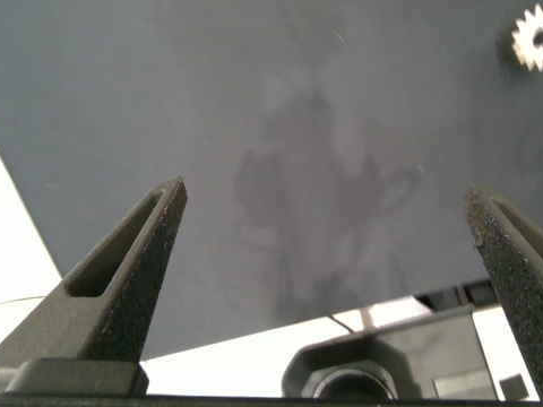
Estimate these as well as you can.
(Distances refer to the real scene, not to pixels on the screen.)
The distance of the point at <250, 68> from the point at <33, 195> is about 233 millimeters.
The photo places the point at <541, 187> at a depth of 319 millimeters.
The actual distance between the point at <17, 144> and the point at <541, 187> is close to 476 millimeters.
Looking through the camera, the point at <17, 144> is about 341 millimeters away.
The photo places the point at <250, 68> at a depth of 312 millimeters.
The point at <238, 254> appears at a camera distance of 359 millimeters.
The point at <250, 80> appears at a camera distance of 315 millimeters.
